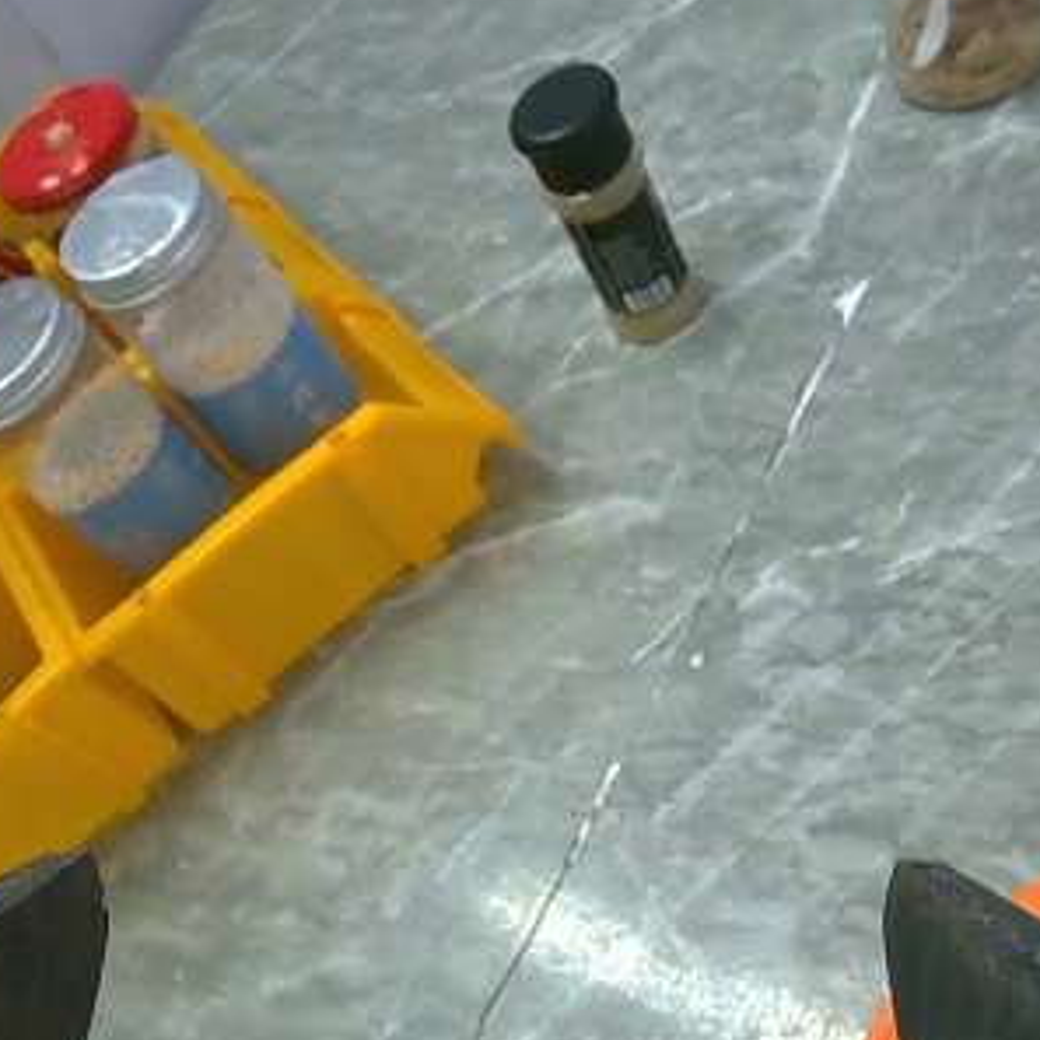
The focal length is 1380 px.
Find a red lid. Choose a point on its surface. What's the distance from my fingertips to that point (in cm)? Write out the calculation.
Where the fingertips would meet: pixel (484, 893), depth ≈ 14.9 cm
Red lid: pixel (68, 148), depth ≈ 53.4 cm
Ahead = object depth - fingertip depth = 53.4 - 14.9 = 38.5 cm
Right of the fingertips ≈ -17.7 cm
Down from the fingertips ≈ -24.2 cm
Straight-line distance = √(ahead² + right² + down²) = √(38.5² + (-17.7)² + (-24.2)²) = 48.8 cm
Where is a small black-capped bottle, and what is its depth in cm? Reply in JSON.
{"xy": [565, 124], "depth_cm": 47.1}
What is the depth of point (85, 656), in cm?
47.7
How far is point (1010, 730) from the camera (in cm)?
41.7
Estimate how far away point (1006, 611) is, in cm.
43.5
